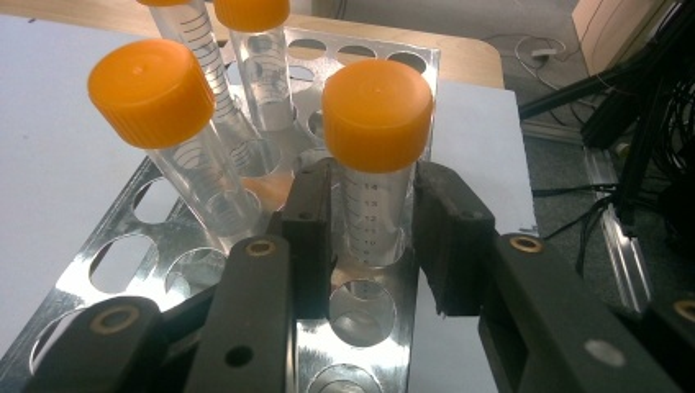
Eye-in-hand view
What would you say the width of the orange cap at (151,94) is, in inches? 0.8 inches
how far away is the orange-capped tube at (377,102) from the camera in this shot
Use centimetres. 6.4 centimetres
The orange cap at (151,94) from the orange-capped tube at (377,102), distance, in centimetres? 4.1 centimetres
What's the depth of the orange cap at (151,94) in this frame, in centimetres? 6.4 centimetres
